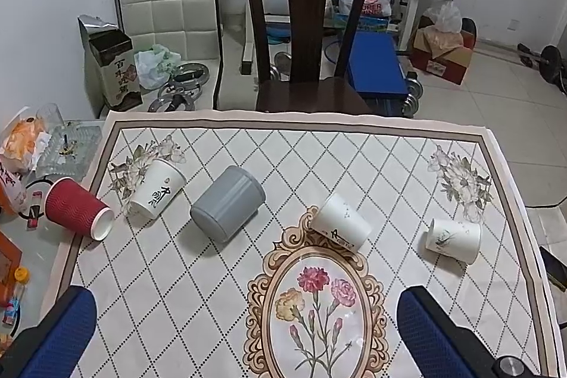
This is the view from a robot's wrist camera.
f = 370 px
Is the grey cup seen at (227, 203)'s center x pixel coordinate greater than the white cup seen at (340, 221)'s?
no
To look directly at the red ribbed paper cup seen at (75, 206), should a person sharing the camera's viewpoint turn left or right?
left
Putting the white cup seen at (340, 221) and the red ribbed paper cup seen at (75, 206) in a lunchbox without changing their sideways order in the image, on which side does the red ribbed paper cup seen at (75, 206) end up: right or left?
left
